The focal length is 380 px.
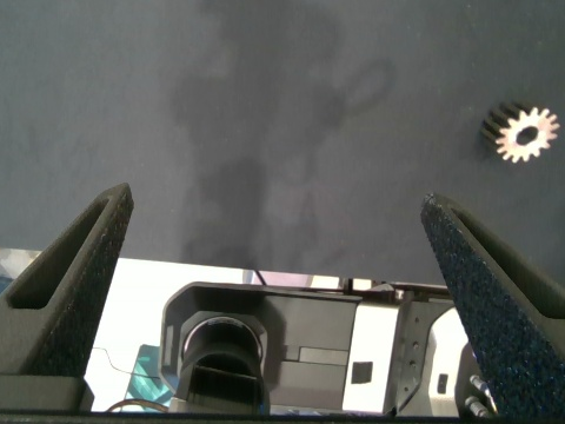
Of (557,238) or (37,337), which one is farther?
(557,238)

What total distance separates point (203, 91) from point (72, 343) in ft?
0.80

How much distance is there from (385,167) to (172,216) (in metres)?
0.19

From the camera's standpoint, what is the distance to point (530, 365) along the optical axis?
82 millimetres

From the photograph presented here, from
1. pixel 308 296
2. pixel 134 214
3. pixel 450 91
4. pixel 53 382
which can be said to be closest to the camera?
pixel 53 382

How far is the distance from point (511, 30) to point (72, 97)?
1.072 ft

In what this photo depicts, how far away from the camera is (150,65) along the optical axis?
0.28 metres

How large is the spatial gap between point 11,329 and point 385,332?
1.539 feet

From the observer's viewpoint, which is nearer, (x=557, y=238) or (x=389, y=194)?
(x=389, y=194)

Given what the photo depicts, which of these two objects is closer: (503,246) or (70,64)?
(503,246)

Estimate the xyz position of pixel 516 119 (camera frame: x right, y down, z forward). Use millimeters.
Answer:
(169, -68, 295)

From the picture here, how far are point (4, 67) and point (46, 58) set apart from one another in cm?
3.5

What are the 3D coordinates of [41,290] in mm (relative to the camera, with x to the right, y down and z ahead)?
(-53, 17, 79)

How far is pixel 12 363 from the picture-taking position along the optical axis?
6.1cm

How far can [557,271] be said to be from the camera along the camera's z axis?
1.336ft

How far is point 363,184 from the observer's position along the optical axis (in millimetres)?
342

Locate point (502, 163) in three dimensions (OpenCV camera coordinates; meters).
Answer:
(0.183, -0.041, 0.339)

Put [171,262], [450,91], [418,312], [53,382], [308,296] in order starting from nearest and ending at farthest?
[53,382], [450,91], [171,262], [308,296], [418,312]

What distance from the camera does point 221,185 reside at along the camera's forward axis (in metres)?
0.33

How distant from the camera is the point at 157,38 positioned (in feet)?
0.87

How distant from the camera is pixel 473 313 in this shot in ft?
0.33

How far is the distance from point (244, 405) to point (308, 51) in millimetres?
280

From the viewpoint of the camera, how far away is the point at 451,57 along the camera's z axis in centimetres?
29.0
